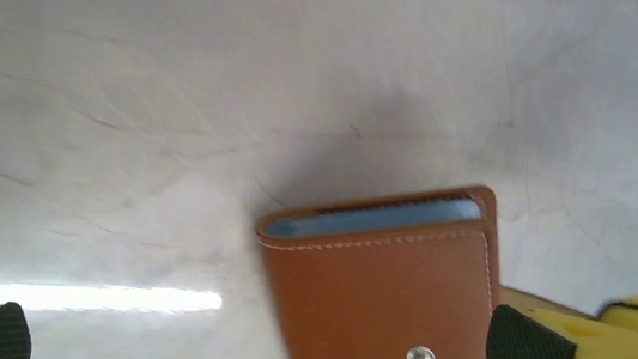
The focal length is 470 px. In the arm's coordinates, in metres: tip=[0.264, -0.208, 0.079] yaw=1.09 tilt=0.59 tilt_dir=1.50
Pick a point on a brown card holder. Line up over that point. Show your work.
Brown card holder: at (384, 308)
Going straight down, the gripper lands at: (149, 229)
Offset right in the image ~ 0.063 m
Offset up in the image ~ -0.028 m
Image right, in the arm's axes = (cos(yaw), sin(yaw)) = (cos(1.09), sin(1.09)) = (0.462, 0.887)
Image up, in the arm's axes = (-sin(yaw), cos(yaw)) = (-0.887, 0.462)
Move = offset right * image right + offset up * image up = 0.063 * (0.462, 0.887) + (-0.028) * (-0.887, 0.462) = (0.054, 0.043) m
Goal = tip + move = (0.264, -0.208) + (0.054, 0.043) = (0.318, -0.165) m
Length of the move = sqrt(0.054**2 + 0.043**2) = 0.069 m
Lined up before moving (within 0.02 m)? 0.069 >= 0.02, so no
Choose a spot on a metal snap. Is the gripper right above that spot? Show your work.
Metal snap: at (419, 356)
Going straight down, the gripper lands at: (149, 229)
Offset right in the image ~ 0.075 m
Offset up in the image ~ -0.047 m
Image right, in the arm's axes = (cos(yaw), sin(yaw)) = (cos(1.09), sin(1.09)) = (0.462, 0.887)
Image up, in the arm's axes = (-sin(yaw), cos(yaw)) = (-0.887, 0.462)
Move = offset right * image right + offset up * image up = 0.075 * (0.462, 0.887) + (-0.047) * (-0.887, 0.462) = (0.076, 0.045) m
Goal = tip + move = (0.264, -0.208) + (0.076, 0.045) = (0.340, -0.163) m
Length of the move = sqrt(0.076**2 + 0.045**2) = 0.088 m
Lined up (within 0.02 m)? 0.088 >= 0.02, so no
